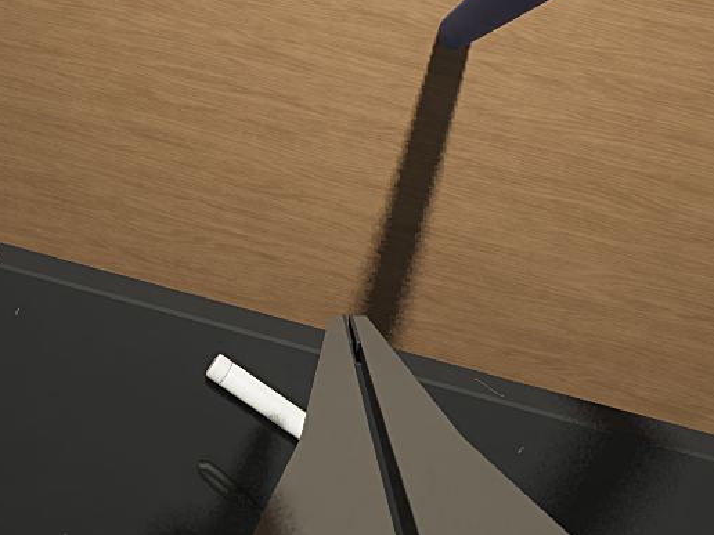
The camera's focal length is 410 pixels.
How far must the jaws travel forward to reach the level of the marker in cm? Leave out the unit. 11.2
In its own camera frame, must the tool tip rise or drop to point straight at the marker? down
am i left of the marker no
